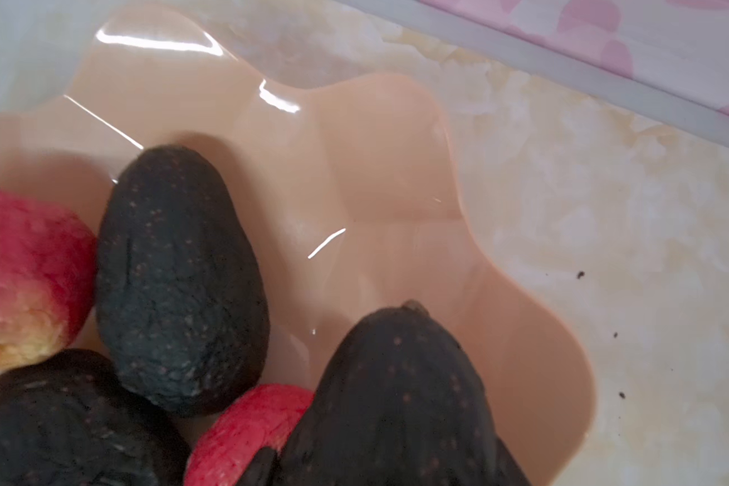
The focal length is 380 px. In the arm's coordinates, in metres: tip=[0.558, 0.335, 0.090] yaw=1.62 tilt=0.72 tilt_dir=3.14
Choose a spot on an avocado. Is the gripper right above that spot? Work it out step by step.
Avocado: pixel (181, 303)
Going straight down, the gripper lands at: (368, 463)
Gap right in the picture ≈ -0.057 m
Gap up in the picture ≈ 0.039 m
Picture right, in the arm's axes = (cos(yaw), sin(yaw)) = (cos(1.62), sin(1.62)) = (-0.049, 0.999)
Picture up, in the arm's axes = (-sin(yaw), cos(yaw)) = (-0.999, -0.049)
Move = gap right · picture right + gap up · picture up = -0.057 · (-0.049, 0.999) + 0.039 · (-0.999, -0.049) = (-0.036, -0.059) m
Goal = tip + move = (0.558, 0.335) + (-0.036, -0.059) = (0.522, 0.276) m
Distance to move = √((-0.036)² + (-0.059)²) = 0.069 m
Lined up (within 0.02 m)? 0.069 ≥ 0.02, so no
